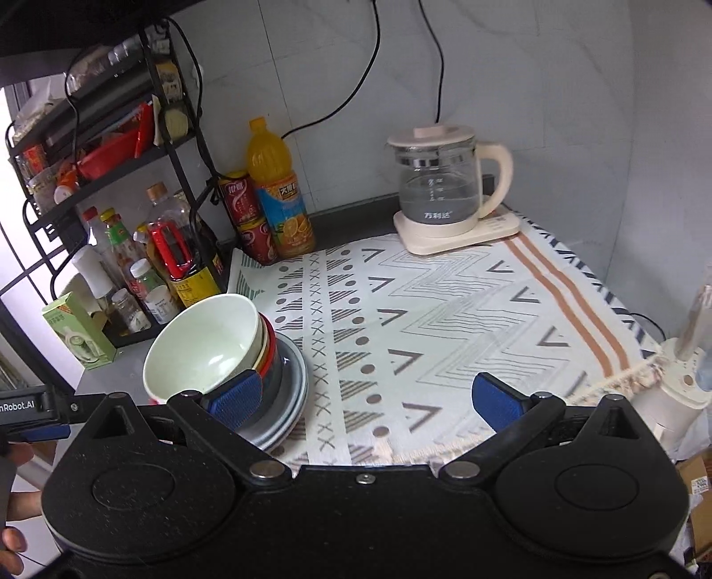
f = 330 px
Which of the spot at pixel (352, 414) and the spot at pixel (431, 26) is at the front, depth-wise? spot at pixel (352, 414)
Is the camera closer to the spot at pixel (474, 50) than to the spot at pixel (103, 139)? (yes/no) no
If I'm looking through this camera, how far away is the spot at pixel (248, 235)? Give it in centimetres. Number only. 59.9
What's the depth to the spot at pixel (151, 108)? Give it in centimetres. Number only. 35.1
